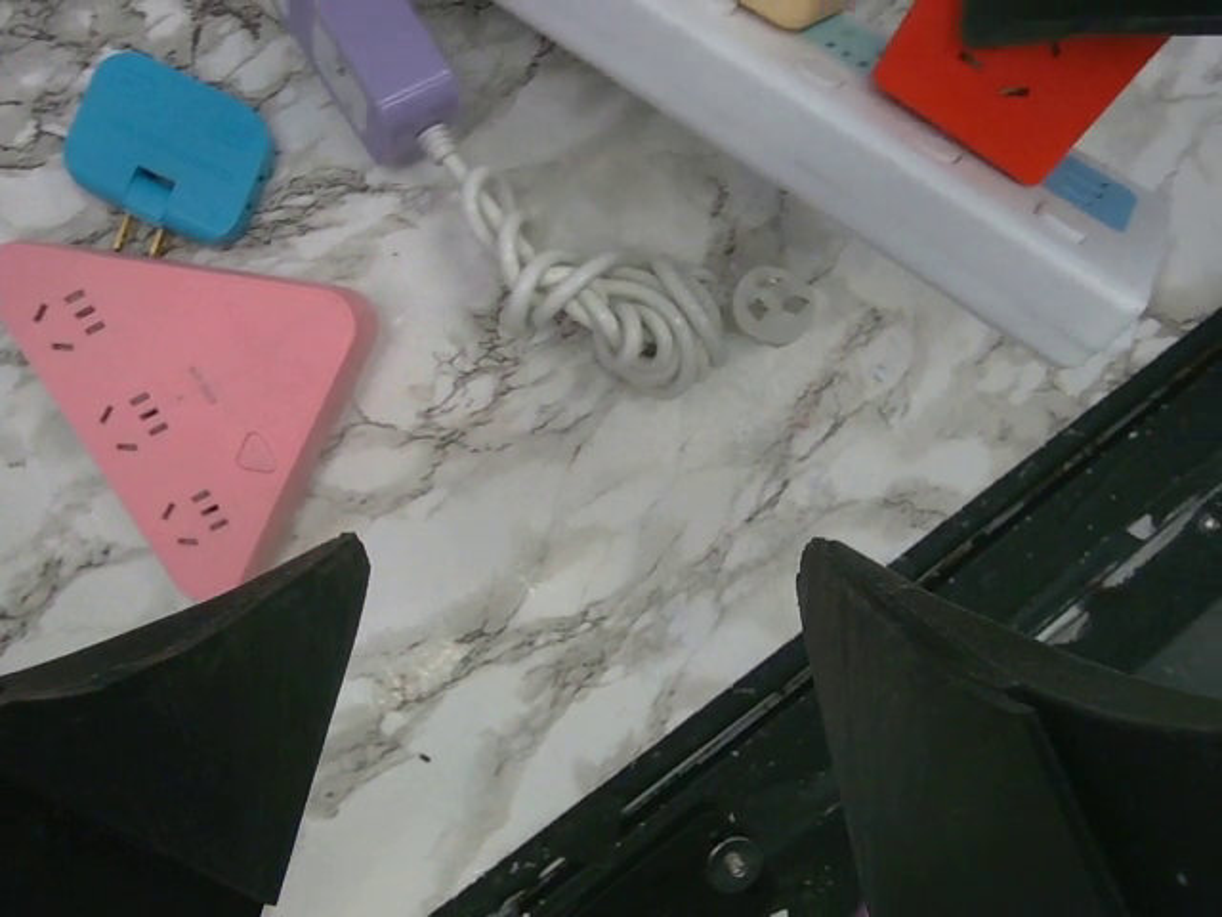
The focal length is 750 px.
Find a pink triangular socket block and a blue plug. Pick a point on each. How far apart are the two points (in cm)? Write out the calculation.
Pink triangular socket block: at (201, 381), depth ≈ 27.5 cm
Blue plug: at (167, 148), depth ≈ 28.6 cm
Offset in the image plane ≈ 9.3 cm
Depth offset = 28.6 - 27.5 = 1.1 cm
Straight-line distance = √(offset in the image plane² + depth offset²) = √(9.3² + 1.1²) = 9.4 cm
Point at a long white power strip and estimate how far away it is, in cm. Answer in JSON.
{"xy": [1054, 262], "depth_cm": 20.3}
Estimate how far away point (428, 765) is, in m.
0.350
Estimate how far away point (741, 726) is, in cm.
38.7
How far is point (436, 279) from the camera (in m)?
0.328
